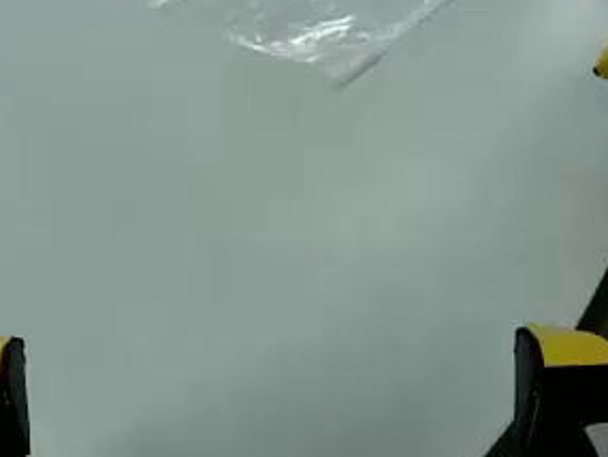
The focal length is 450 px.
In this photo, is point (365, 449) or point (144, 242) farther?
point (144, 242)

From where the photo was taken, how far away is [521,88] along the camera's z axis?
0.254 meters

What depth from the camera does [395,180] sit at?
21.8 centimetres

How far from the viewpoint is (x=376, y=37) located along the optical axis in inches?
11.64

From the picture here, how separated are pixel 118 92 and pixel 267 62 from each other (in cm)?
10.3

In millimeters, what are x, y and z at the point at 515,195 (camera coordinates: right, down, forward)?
(105, -12, 207)

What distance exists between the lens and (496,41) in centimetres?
28.7

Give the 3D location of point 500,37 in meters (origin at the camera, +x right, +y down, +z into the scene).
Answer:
(0.149, -0.133, 0.291)

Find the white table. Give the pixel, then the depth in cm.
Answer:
(105,195), 22.0 cm

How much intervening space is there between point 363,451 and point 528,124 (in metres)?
0.194

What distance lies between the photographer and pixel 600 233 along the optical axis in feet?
0.618

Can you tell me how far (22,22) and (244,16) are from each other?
25.0 cm

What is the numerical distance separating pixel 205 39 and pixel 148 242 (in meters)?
0.179

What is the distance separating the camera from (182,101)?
0.263m

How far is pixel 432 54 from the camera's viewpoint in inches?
10.99

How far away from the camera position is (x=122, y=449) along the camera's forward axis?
0.146m

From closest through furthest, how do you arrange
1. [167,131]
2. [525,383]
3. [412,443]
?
[525,383], [412,443], [167,131]

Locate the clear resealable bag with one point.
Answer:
[304,7]

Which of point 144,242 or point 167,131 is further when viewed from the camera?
point 167,131
